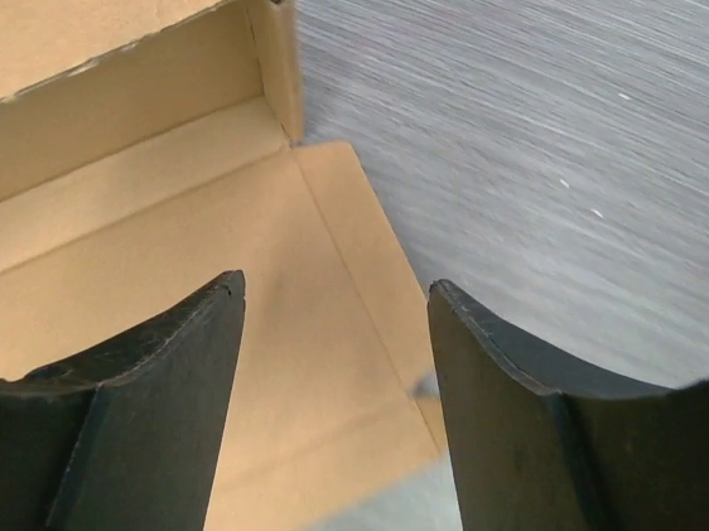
What left-right shift would put the TCP in line with the box at pixel (121, 165)?
10.5 centimetres left.
Tell me how much farther the gripper must advance to line up with the box at pixel (121, 165).
9.4 centimetres.
